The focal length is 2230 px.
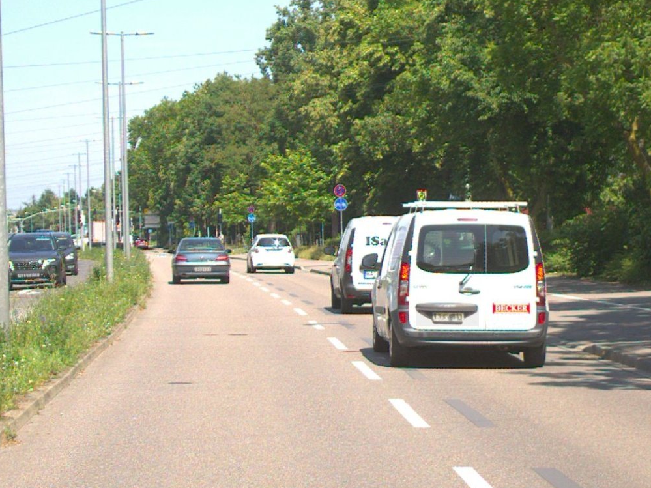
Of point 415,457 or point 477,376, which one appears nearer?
point 415,457

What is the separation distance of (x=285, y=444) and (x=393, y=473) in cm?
186

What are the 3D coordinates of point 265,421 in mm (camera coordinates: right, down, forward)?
(-482, 1421, 17944)

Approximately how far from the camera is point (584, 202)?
6527 centimetres

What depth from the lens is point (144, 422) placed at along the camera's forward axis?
58.7 feet

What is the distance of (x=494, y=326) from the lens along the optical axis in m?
23.8

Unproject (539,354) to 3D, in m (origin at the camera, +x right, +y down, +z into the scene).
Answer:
(2.35, 1.20, 24.59)

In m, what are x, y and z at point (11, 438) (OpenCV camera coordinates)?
(-2.16, 1.33, 15.30)

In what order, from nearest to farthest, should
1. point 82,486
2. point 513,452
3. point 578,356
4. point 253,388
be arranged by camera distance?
point 82,486, point 513,452, point 253,388, point 578,356

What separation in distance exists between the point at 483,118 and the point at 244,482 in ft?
177

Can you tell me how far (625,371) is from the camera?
24.7 metres

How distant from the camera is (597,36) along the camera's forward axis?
49583 millimetres

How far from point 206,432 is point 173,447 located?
47.3 inches

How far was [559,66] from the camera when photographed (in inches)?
2147

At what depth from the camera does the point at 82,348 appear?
23.3 metres

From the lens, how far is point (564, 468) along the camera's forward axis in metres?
14.5

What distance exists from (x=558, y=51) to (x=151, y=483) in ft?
142

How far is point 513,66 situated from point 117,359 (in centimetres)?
3042

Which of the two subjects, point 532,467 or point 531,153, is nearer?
point 532,467

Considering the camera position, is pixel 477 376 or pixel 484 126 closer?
pixel 477 376

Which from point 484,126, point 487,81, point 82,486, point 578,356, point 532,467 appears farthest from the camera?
point 484,126

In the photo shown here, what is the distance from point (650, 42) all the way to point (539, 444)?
29.7 m

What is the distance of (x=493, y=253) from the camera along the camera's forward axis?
24.1 metres
